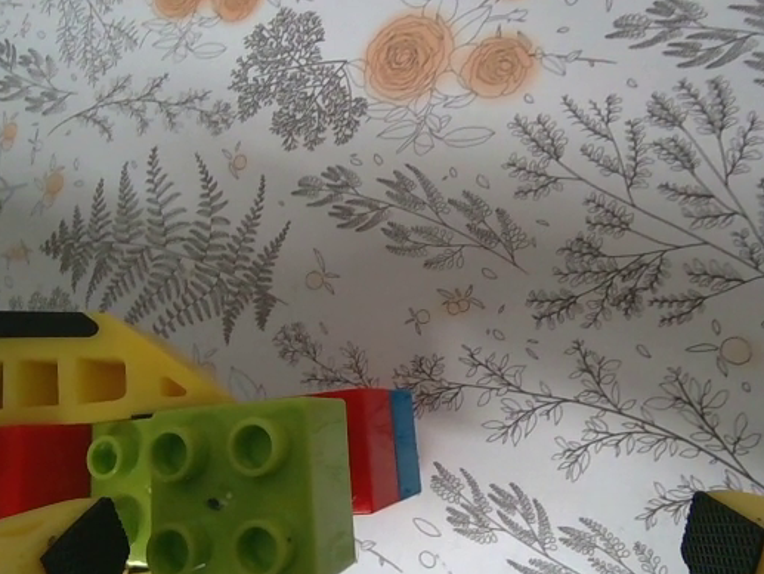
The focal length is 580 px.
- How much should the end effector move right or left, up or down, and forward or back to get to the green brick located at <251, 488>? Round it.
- Left: 1 inch, up: 0 inches, forward: 0 inches.
